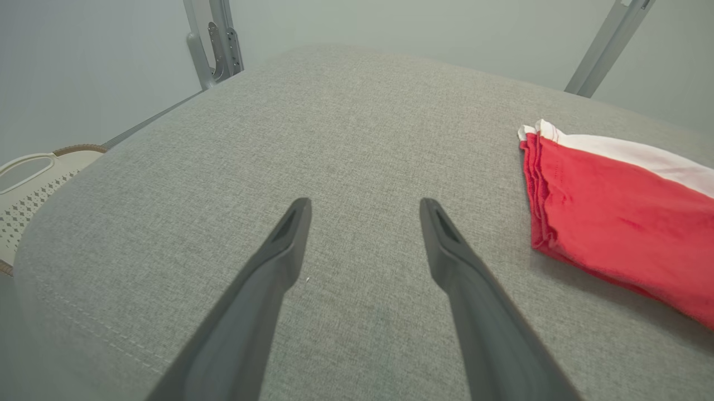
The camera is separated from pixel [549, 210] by 18.0 cm.
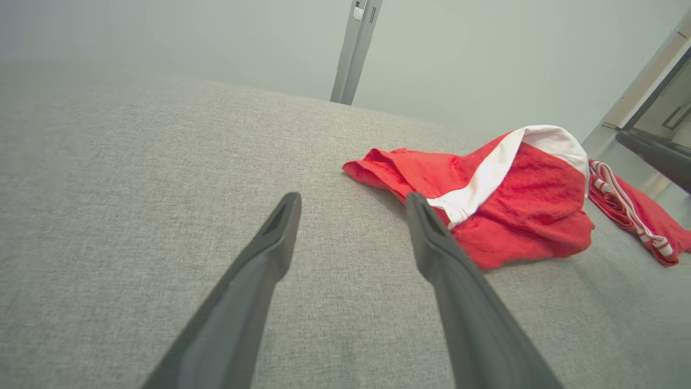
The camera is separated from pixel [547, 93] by 86.6 cm.
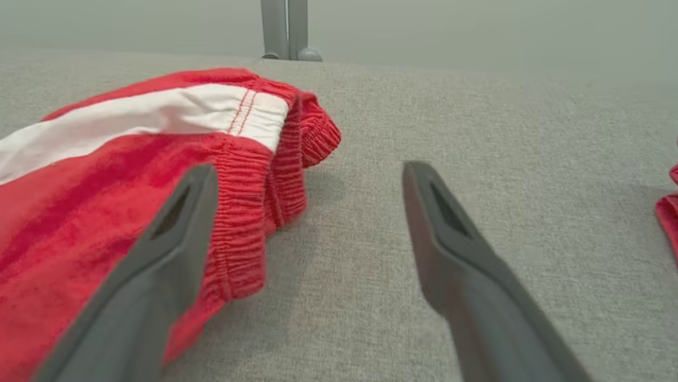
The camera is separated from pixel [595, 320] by 21.8 cm.
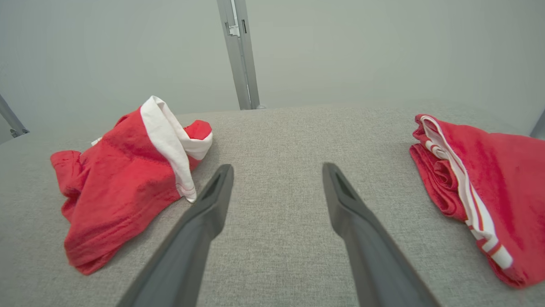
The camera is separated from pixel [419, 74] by 66.9 cm.
